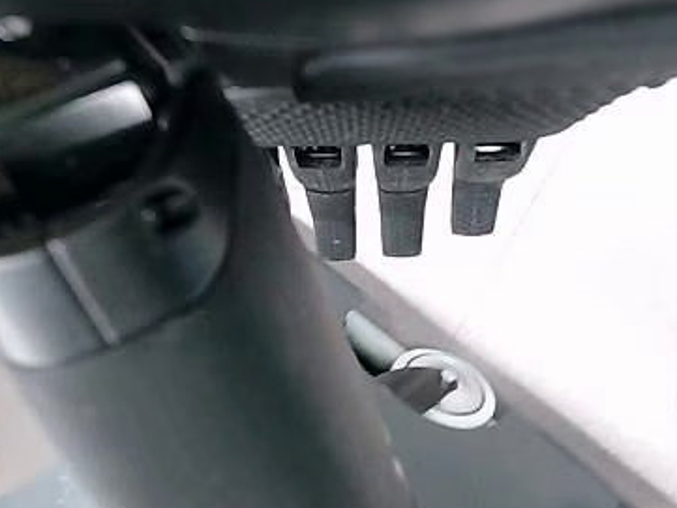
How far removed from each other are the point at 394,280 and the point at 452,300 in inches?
3.32

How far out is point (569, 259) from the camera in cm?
61.0

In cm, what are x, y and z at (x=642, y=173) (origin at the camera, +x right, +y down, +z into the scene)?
(29.0, -7.6, 55.5)

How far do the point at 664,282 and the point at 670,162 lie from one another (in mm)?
115

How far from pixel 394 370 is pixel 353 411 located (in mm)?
622

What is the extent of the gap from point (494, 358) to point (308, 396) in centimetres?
64.8

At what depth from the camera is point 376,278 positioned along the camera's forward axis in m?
0.758

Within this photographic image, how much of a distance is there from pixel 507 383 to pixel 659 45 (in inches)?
26.39

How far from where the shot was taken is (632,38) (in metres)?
0.055

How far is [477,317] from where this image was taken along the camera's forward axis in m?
0.684

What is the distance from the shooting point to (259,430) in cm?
6.7

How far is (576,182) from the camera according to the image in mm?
590

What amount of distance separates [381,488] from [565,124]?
63mm

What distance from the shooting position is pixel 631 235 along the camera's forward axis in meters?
0.571

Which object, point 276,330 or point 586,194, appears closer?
point 276,330

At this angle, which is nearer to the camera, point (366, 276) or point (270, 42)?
point (270, 42)

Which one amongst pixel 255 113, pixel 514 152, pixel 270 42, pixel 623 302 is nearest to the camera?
pixel 270 42

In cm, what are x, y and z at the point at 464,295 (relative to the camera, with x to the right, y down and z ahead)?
(15.3, 4.9, 68.8)

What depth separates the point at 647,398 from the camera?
23.23 inches

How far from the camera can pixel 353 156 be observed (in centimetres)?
12.8

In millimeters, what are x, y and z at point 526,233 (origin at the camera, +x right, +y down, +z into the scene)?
(206, -23, 630)

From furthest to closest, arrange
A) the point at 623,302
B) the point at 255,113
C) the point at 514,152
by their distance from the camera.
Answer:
the point at 623,302
the point at 514,152
the point at 255,113

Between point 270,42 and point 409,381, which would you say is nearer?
point 270,42
